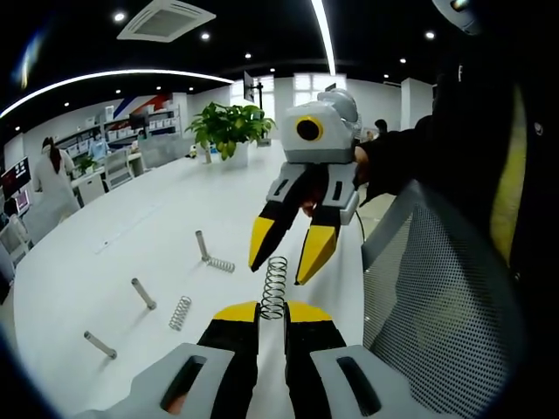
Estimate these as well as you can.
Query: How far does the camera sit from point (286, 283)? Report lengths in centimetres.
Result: 26.6
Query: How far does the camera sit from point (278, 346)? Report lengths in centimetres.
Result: 17.8
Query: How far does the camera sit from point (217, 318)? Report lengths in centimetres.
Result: 7.8
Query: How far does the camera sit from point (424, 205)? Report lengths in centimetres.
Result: 21.5
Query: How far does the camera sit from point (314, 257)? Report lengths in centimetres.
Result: 13.2
